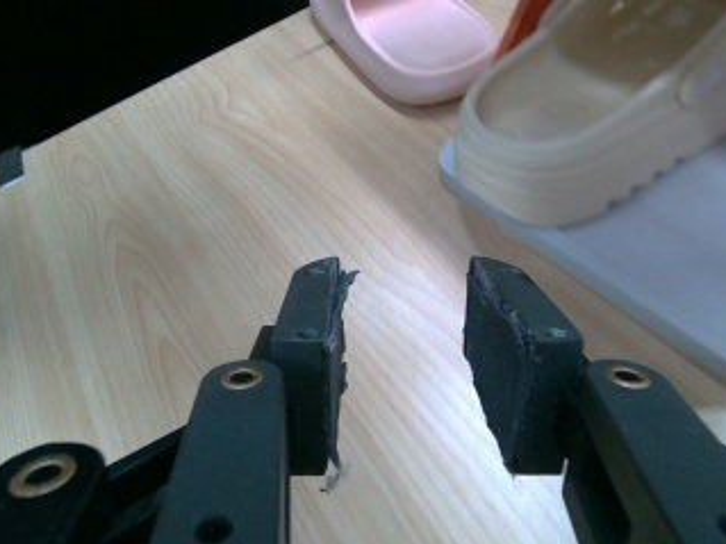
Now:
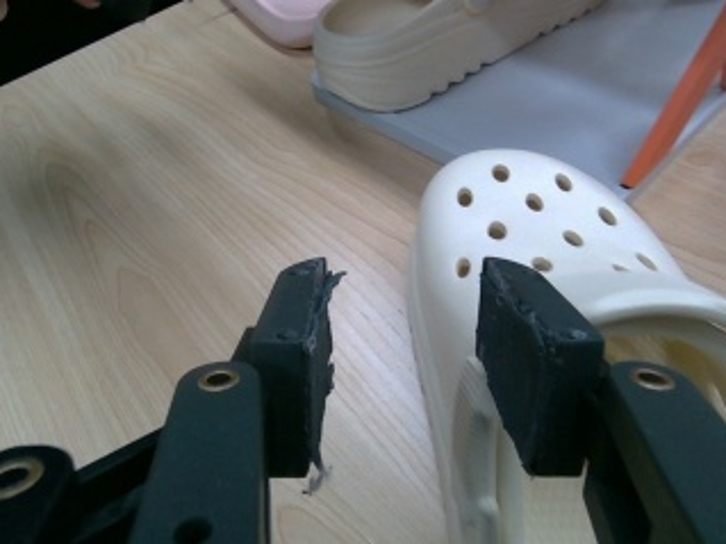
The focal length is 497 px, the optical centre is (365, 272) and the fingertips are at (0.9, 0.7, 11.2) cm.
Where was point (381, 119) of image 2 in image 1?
[540, 237]
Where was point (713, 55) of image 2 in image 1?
out of view
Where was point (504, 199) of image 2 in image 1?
out of view
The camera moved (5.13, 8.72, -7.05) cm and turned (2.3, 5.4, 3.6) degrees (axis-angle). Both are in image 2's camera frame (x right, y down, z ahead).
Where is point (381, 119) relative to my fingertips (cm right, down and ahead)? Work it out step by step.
Match in image 1: (540, 237)
Lens distortion: small
Without the rotation = (540, 237) rotated by (-2.3, -5.4, -3.6) degrees = (487, 249)
Shift in y = 249 - 119 = 130 px
Pixels from centre = 249 - 272 = -23 px
Depth = (focal length · move down - pixels from centre · move ahead) / shift = (497 · 8.72 - (-23) · (-7.05)) / 130 = (4333.84 - 162.15) / 130 = 4171.69 / 130 = 32.1 cm
Right of the camera = (x - centre x) · depth / focal length = (381 - 365) · 32.1 / 497 = 1.0 cm
Down from the camera = (y - centre y) · depth / focal length = (119 - 272) · 32.1 / 497 = -9.9 cm
Offset = (right, down, depth) - fingertips = (1.0, -9.9, 32.1) - (0.9, 0.7, 11.2) = (0.1, -10.6, 20.9) cm
Would closing now pinch that exact spot? no
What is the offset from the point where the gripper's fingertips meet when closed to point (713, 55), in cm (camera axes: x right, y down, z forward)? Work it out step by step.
Match in image 1: out of view, so can't triangulate
Depth by eye ≈ 22.3 cm
Right of the camera ≈ 15.8 cm
Down from the camera ≈ -9.9 cm
Offset = (right, down, depth) - fingertips = (15.8, -9.9, 22.3) - (0.9, 0.7, 11.2) = (14.9, -10.6, 11.1) cm
Would closing now pinch that exact spot? no
